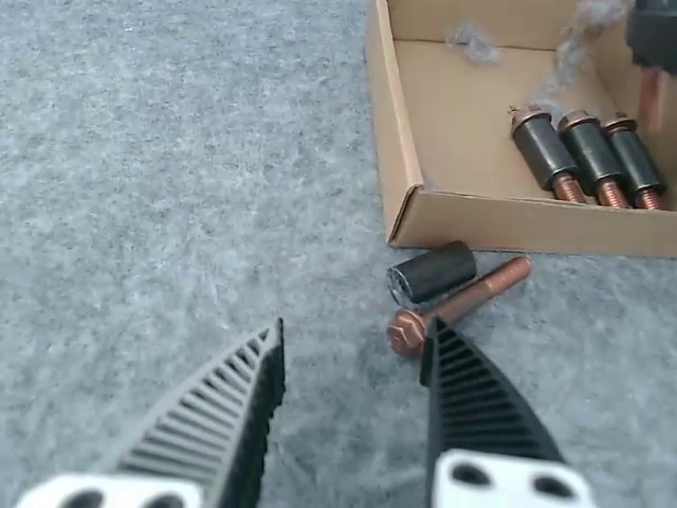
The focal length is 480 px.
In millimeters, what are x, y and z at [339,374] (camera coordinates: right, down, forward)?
(3, 43, 169)

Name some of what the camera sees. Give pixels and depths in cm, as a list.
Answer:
- loose sleeve (432, 270): 17.8 cm

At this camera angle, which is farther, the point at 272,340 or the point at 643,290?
the point at 643,290

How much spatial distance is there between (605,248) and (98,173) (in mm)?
215

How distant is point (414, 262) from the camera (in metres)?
0.178

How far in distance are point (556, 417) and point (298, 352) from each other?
9.6cm

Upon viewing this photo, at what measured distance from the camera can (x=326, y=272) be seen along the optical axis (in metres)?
0.188

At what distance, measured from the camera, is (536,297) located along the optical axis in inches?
7.72

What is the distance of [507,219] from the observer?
0.610ft

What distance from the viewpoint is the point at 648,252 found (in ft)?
0.692

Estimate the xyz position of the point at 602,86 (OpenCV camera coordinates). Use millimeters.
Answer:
(166, -101, 293)

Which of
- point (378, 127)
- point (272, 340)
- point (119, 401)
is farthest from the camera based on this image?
point (378, 127)

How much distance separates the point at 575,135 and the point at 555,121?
0.032 m

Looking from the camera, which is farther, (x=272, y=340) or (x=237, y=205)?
(x=237, y=205)

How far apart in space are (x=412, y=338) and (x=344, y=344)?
1.01 inches

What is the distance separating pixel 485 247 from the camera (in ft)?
0.671

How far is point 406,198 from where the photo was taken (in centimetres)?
17.6

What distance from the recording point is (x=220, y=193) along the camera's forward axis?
0.643 ft
